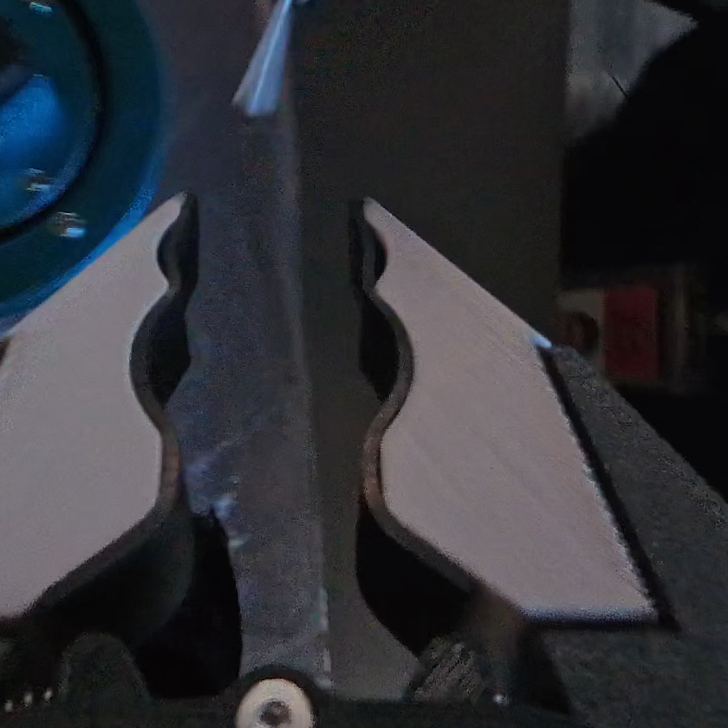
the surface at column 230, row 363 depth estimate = 10.2 in.
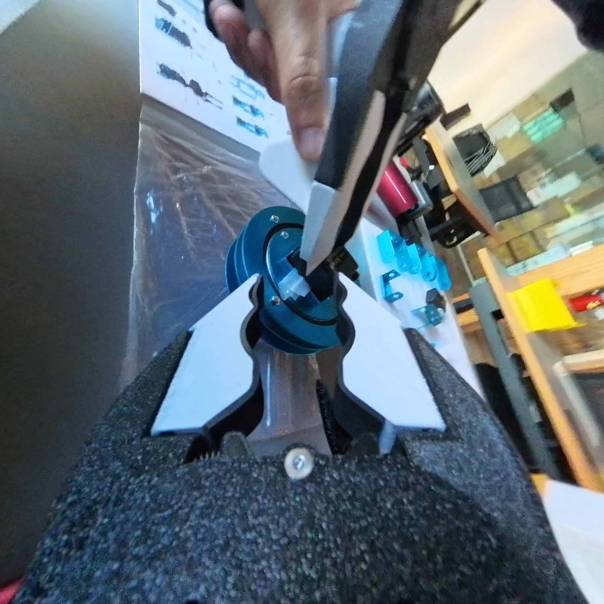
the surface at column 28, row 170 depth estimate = 6.8 in.
